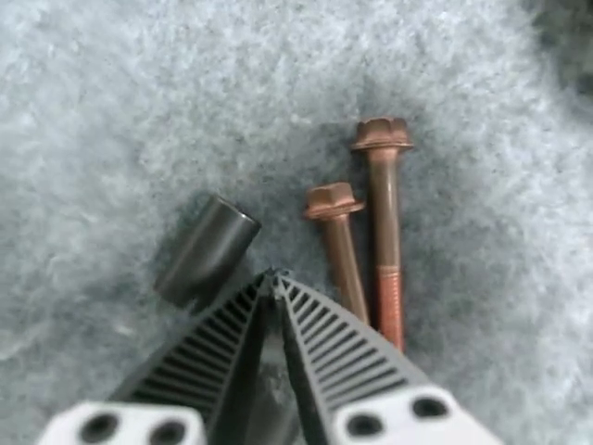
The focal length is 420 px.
Looking at this photo, what's the depth of the spot at (x=483, y=402) in cm? No need to be exact. Format: JSON Answer: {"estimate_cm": 14}
Measure how far the spot at (x=407, y=154) and the spot at (x=483, y=402) are from each other. Use cm. No need to be exact. Format: JSON Answer: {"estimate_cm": 8}
Which would the camera see as farther away: the spot at (x=260, y=20) or the spot at (x=340, y=318)? Format: JSON Answer: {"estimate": "spot at (x=260, y=20)"}
Compute the depth of the spot at (x=210, y=108) in camera coordinates. Use cm. No need to be exact. Format: JSON Answer: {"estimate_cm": 13}
What's the distance to the spot at (x=482, y=310) from the camera position in cm? No need to be exact. Format: JSON Answer: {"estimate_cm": 14}
What's the distance from my viewpoint to the spot at (x=233, y=225) in cm? No need to be exact. Format: JSON Answer: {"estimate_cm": 12}
